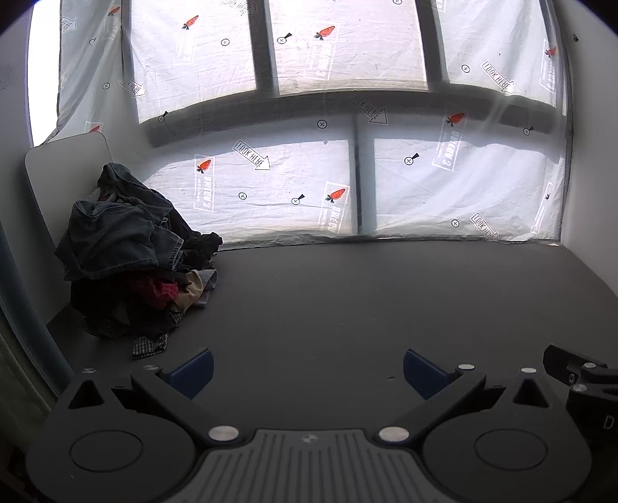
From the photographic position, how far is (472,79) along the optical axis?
658 millimetres

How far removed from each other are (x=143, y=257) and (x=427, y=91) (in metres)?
0.952

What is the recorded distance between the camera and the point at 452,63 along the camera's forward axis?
0.647 metres

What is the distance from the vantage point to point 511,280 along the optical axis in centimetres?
71.1

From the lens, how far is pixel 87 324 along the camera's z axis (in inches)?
24.23

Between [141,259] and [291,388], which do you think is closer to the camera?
[291,388]

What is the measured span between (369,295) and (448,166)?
53.3 centimetres

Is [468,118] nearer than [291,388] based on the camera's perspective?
No

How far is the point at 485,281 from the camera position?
2.376 feet

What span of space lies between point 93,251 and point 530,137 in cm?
139.7

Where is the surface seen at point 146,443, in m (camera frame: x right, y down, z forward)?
(-0.038, 0.038, 0.052)

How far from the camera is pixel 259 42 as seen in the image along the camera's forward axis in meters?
0.687

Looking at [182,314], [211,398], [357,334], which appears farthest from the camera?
[182,314]

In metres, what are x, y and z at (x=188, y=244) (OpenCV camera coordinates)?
(-0.380, -0.117, 0.862)

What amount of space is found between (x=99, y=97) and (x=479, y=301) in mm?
1379

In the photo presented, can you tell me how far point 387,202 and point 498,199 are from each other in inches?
17.16

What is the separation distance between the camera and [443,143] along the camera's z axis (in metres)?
0.791

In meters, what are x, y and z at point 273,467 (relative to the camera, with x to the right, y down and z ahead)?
(-0.007, 0.038, 0.050)

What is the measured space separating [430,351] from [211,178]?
885mm

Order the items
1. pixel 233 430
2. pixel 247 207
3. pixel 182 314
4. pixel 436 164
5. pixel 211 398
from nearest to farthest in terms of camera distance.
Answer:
pixel 233 430 → pixel 211 398 → pixel 182 314 → pixel 436 164 → pixel 247 207

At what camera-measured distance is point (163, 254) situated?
0.703m

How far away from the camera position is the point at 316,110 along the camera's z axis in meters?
0.796

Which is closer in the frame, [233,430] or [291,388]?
[233,430]
